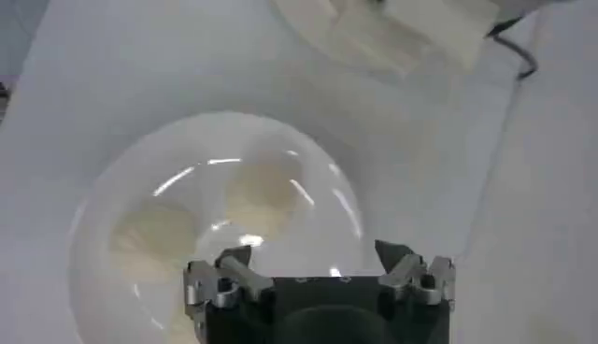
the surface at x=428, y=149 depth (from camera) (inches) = 17.2
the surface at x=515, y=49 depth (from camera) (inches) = 19.1
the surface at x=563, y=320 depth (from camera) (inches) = 13.6
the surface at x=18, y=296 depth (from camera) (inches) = 11.3
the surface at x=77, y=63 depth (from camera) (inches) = 11.4
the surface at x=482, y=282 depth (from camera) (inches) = 17.4
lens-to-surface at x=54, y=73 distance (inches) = 11.2
